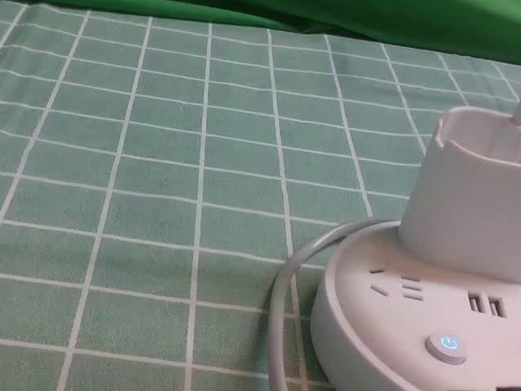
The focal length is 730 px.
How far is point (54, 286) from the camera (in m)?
0.331
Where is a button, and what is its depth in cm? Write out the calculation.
Pixel: (446, 346)
Opposite edges: (427, 338), (466, 357)
Apparent size = √((466 − 427)² + (357 − 338)²) = 43 px
Actual size ≈ 1.6 cm
Distance from the camera = focal length × actual size ÷ apparent size = 730 × 1.6 ÷ 43 = 27.2 cm
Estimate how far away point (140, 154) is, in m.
0.432
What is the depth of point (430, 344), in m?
0.284
